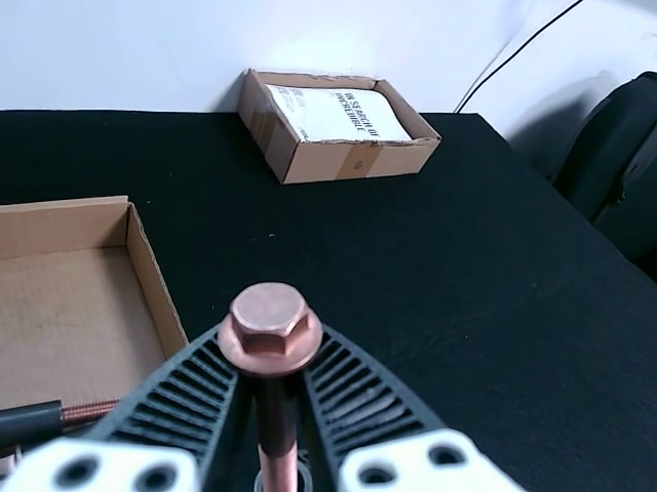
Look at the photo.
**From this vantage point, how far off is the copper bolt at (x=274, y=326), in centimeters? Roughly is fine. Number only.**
10

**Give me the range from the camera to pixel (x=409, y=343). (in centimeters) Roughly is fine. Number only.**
42

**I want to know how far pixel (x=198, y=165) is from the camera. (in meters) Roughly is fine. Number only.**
0.52

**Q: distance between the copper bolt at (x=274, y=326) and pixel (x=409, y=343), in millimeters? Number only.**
341

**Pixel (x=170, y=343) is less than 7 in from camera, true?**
No

